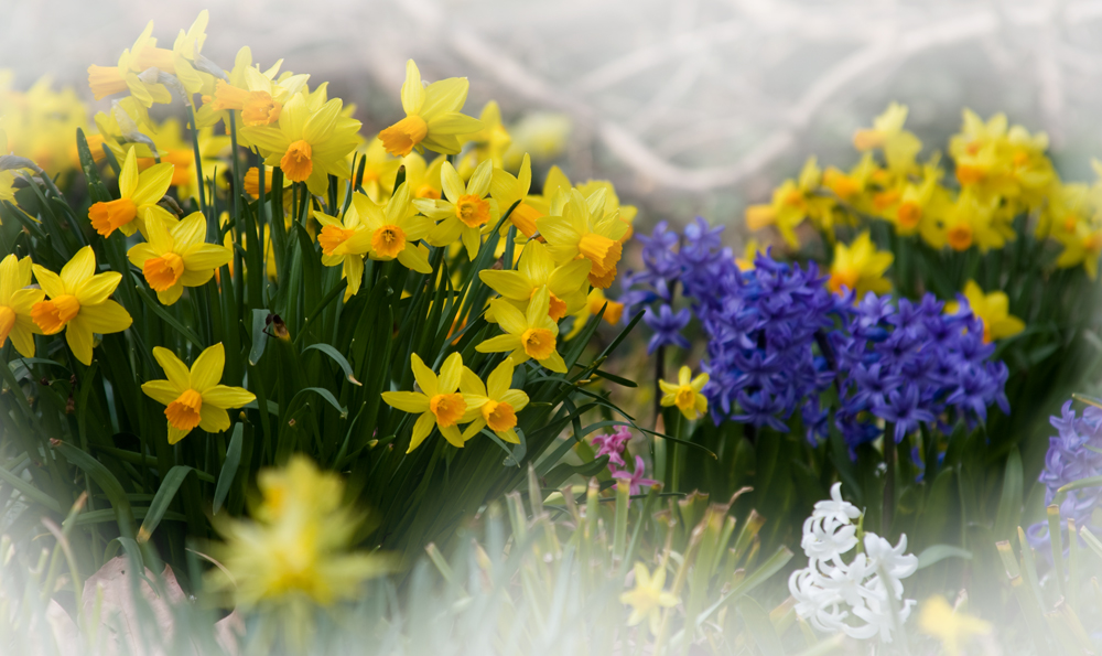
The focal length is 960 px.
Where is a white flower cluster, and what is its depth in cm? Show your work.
Position in the image: (853, 579)
Opposite edges: (819, 502), (886, 642)
Apparent span = √((886 - 819)² + (642 - 502)²) = 155 px
Actual span ≈ 8.5 cm
Distance from the camera = focal length · actual span / apparent span = 960 · 8.5 / 155 = 52.6 cm
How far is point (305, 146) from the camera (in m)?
0.49
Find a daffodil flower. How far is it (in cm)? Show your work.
Position in the image: (308, 142)
Opposite edges: (241, 132), (355, 146)
Apparent span = √((355 - 241)² + (146 - 132)²) = 115 px
Actual span ≈ 5.9 cm
Distance from the camera = focal length · actual span / apparent span = 960 · 5.9 / 115 = 49.3 cm
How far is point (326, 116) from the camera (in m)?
0.50
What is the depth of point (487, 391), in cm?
52.0
